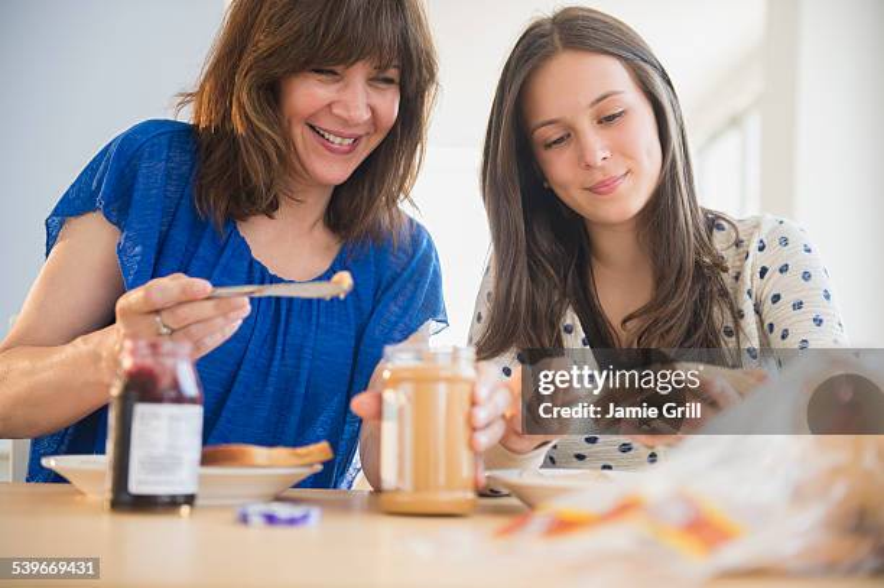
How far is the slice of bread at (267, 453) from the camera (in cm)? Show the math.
Endpoints: (201, 457), (333, 454)
True size ~ 13.1 cm
Apparent size = sqrt((333 - 201)**2 + (457 - 454)**2) = 132 px
Focal length ~ 980 px
Depth = focal length * true size / apparent size = 980 * 13.1 / 132 = 97.3 cm
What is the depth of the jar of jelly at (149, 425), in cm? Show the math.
Endpoints: (155, 340), (155, 511)
True size ~ 14.1 cm
Apparent size = 511 - 340 = 171 px
Depth = focal length * true size / apparent size = 980 * 14.1 / 171 = 80.8 cm
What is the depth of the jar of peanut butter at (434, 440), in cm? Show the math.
Endpoints: (425, 345), (425, 515)
True size ~ 14.8 cm
Apparent size = 515 - 345 = 170 px
Depth = focal length * true size / apparent size = 980 * 14.8 / 170 = 85.3 cm
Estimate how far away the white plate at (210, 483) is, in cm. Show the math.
Endpoints: (41, 462), (313, 475)
True size ~ 25.5 cm
Apparent size = sqrt((313 - 41)**2 + (475 - 462)**2) = 272 px
Depth = focal length * true size / apparent size = 980 * 25.5 / 272 = 91.9 cm
